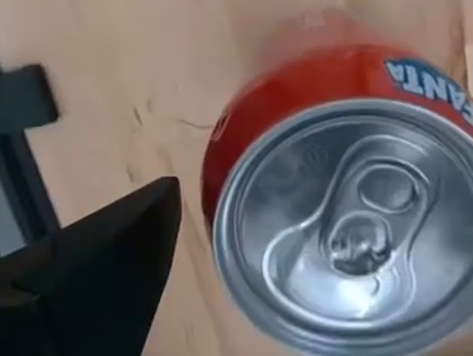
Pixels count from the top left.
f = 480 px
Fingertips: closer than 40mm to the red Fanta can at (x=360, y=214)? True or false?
true
